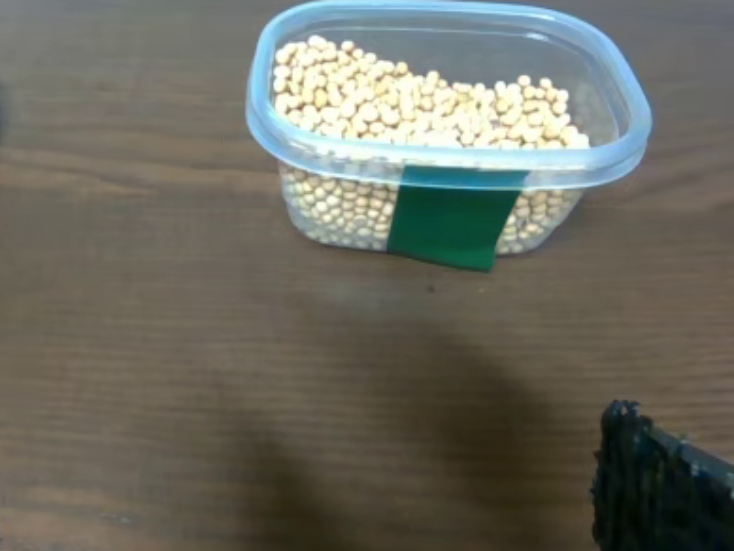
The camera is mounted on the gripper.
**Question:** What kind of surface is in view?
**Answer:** A dark brown wood-grain surface

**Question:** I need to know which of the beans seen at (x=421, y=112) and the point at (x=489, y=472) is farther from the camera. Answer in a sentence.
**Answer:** Out of the beans seen at (x=421, y=112) and the point at (x=489, y=472), the one further from the camera is the beans seen at (x=421, y=112).

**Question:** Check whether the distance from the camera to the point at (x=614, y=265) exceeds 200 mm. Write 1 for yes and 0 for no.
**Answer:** 1

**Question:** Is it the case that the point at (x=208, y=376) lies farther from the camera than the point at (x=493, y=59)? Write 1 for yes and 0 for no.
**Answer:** 0

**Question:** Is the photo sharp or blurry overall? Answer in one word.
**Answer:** Blurry

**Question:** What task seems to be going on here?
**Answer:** The gripper may be about to reach for the tub or scoop from it, though the photo doesn't show which.

